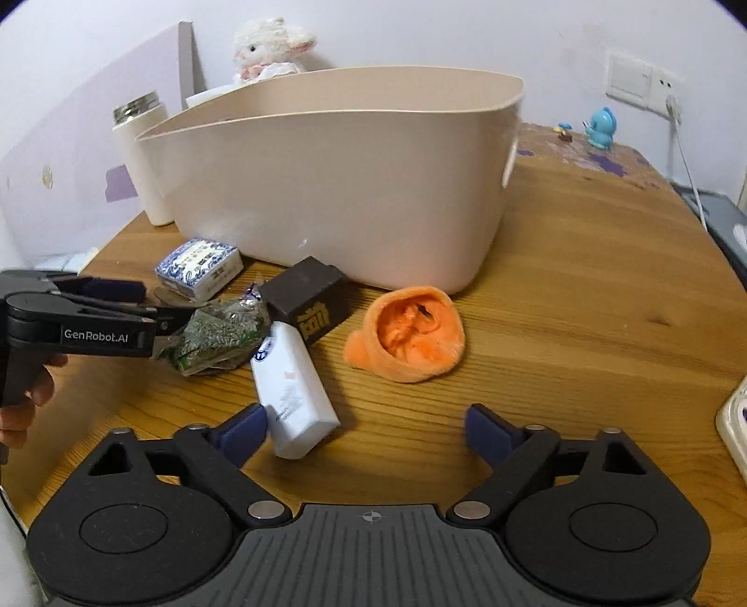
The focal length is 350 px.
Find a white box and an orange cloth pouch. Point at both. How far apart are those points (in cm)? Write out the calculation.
White box: at (302, 416), depth ≈ 13.8 cm
Orange cloth pouch: at (411, 338), depth ≈ 17.1 cm
Difference in the image plane ≈ 5.7 cm
Depth difference = 17.1 - 13.8 = 3.3 cm
Distance = sqrt(difference in the image plane^2 + depth difference^2) = sqrt(5.7^2 + 3.3^2) = 6.6 cm
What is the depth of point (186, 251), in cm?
23.7
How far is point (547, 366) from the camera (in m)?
0.168
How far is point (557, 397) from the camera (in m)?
0.155
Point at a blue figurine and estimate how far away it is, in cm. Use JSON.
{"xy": [602, 125], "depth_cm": 37.3}
